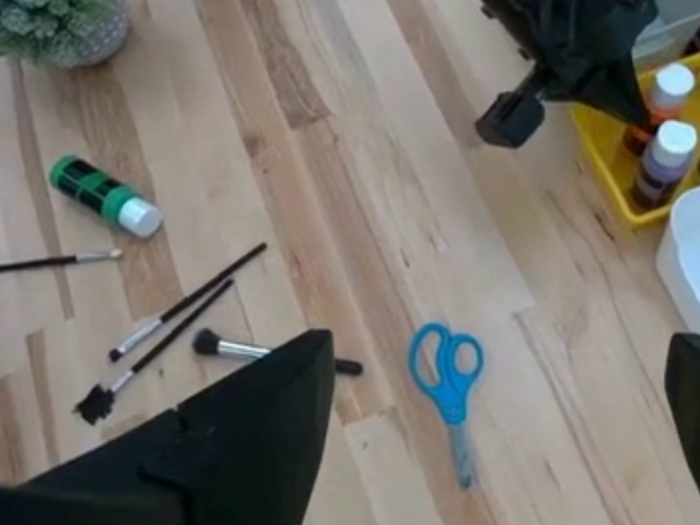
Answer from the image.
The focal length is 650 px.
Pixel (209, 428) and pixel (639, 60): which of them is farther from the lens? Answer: pixel (639, 60)
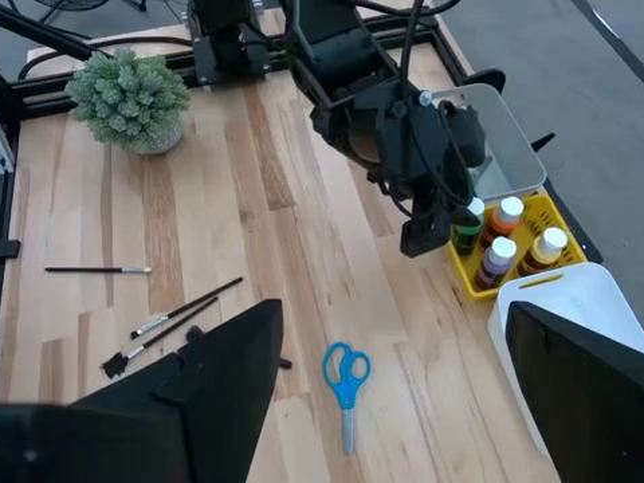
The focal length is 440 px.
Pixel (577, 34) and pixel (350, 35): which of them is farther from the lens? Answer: pixel (577, 34)
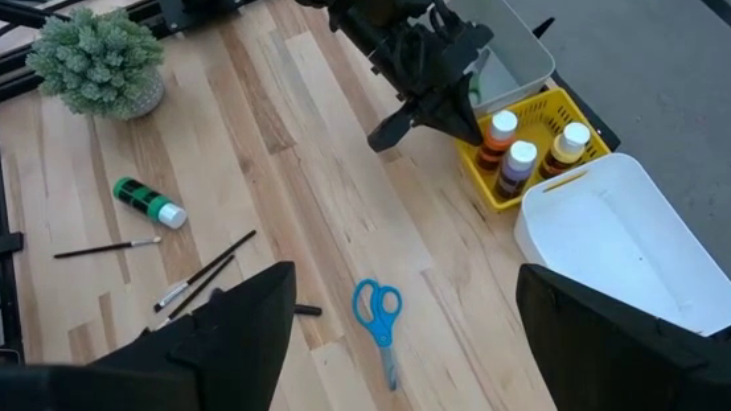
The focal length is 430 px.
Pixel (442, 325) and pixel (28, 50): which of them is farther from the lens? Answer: pixel (28, 50)
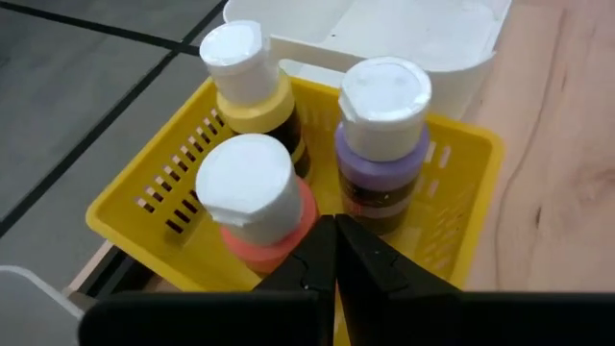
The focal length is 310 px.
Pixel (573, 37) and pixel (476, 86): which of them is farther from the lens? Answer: pixel (573, 37)
